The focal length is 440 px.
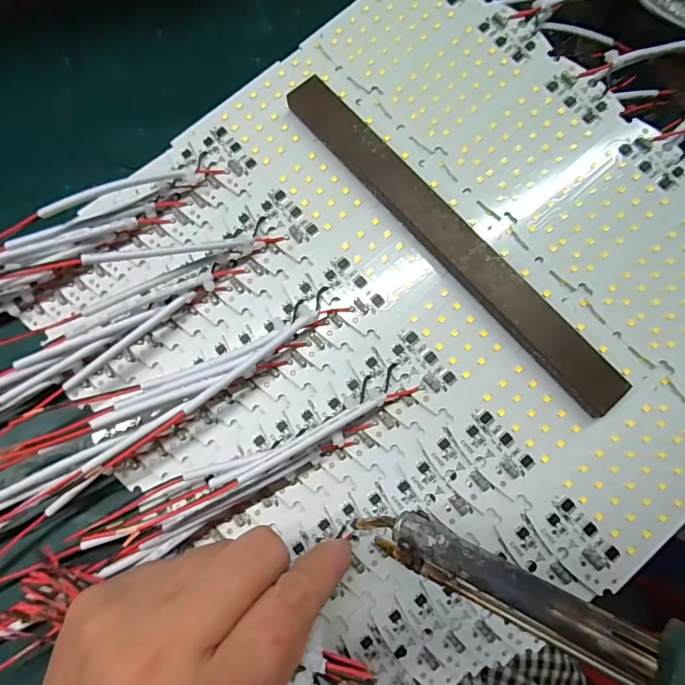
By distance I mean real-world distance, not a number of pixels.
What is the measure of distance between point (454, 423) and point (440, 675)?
10.9 centimetres

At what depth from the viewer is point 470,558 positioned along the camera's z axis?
0.15 metres

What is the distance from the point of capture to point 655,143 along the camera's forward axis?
0.22 metres

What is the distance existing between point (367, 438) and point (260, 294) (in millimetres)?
90

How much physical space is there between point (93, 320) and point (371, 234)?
14.1cm

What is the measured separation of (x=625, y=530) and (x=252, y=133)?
0.859 feet

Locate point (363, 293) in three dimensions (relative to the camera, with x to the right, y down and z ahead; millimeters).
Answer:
(10, -24, 214)

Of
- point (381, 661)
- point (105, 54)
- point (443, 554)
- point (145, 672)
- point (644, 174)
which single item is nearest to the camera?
point (145, 672)

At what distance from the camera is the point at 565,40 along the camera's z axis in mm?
296

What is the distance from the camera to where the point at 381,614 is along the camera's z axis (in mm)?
197

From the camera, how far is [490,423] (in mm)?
200

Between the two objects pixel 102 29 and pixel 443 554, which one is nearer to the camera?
pixel 443 554

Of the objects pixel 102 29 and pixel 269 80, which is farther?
pixel 102 29

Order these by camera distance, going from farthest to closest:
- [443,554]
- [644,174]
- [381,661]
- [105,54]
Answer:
[105,54]
[644,174]
[381,661]
[443,554]

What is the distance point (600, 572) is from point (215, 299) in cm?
21.6

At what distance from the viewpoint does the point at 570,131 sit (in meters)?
0.22

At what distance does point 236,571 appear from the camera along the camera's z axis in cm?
14.6

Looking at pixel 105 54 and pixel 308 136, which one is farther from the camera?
pixel 105 54

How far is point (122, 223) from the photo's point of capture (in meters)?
0.23

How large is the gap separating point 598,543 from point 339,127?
228 mm

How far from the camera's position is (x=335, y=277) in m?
0.22

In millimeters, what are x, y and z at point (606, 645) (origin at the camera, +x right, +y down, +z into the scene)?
(78, 90, 129)

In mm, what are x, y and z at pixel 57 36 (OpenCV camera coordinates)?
(-187, -201, 287)
